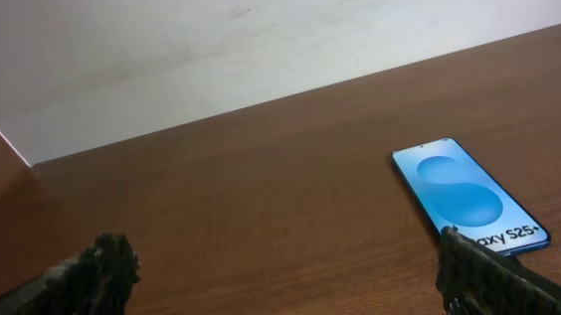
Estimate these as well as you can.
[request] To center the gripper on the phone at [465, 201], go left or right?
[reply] right
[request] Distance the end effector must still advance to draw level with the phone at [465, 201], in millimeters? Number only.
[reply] 168
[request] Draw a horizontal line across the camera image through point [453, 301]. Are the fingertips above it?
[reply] yes
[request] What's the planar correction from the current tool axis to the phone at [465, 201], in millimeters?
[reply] 162 to the right; 110 down
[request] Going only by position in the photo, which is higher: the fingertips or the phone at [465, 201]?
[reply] the phone at [465, 201]
